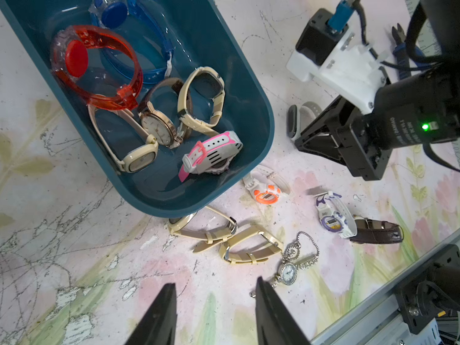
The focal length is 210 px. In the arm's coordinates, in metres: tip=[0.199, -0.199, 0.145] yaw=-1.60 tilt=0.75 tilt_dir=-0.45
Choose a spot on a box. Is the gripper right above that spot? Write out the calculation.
Box: at (270, 127)
Going straight down, the gripper lands at: (171, 255)
Gap right in the picture ≈ 0.083 m
Gap up in the picture ≈ 0.120 m
Picture right, in the arm's axes = (cos(yaw), sin(yaw)) = (cos(-1.60), sin(-1.60)) = (-0.029, -1.000)
Picture up, in the arm's axes = (-sin(yaw), cos(yaw)) = (1.000, -0.029)
Move = gap right × picture right + gap up × picture up = 0.083 × (-0.029, -1.000) + 0.120 × (1.000, -0.029) = (0.118, -0.086) m
Target = tip + move = (0.199, -0.199) + (0.118, -0.086) = (0.317, -0.285) m
Length of the move = √(0.118² + (-0.086)²) = 0.146 m
Lined up (within 0.02 m)? 0.146 ≥ 0.02, so no
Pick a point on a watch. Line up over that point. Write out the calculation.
Watch: at (293, 122)
Going straight down, the gripper lands at: (171, 255)
Gap right in the picture ≈ 0.157 m
Gap up in the picture ≈ 0.160 m
Picture right, in the arm's axes = (cos(yaw), sin(yaw)) = (cos(-1.60), sin(-1.60)) = (-0.029, -1.000)
Picture up, in the arm's axes = (-sin(yaw), cos(yaw)) = (1.000, -0.029)
Move = gap right × picture right + gap up × picture up = 0.157 × (-0.029, -1.000) + 0.160 × (1.000, -0.029) = (0.155, -0.162) m
Target = tip + move = (0.199, -0.199) + (0.155, -0.162) = (0.354, -0.361) m
Length of the move = √(0.155² + (-0.162)²) = 0.224 m
Lined up before moving (within 0.02 m)? 0.224 ≥ 0.02, so no
